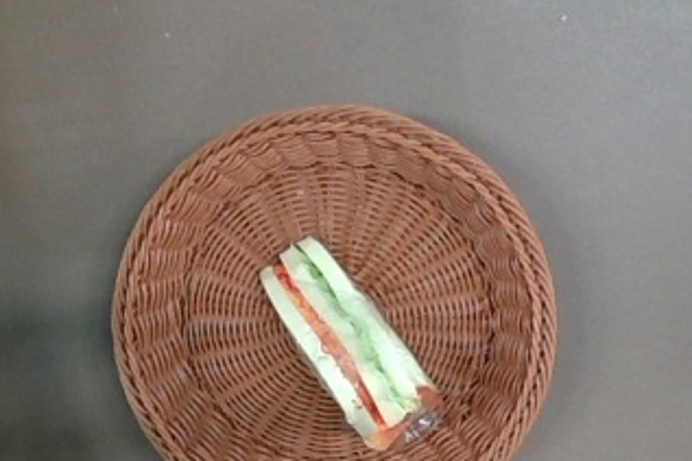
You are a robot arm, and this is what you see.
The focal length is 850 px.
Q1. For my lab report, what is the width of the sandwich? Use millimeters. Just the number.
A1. 54

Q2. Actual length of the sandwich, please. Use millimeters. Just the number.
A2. 153

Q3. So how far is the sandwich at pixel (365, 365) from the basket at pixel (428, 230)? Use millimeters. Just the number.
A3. 123

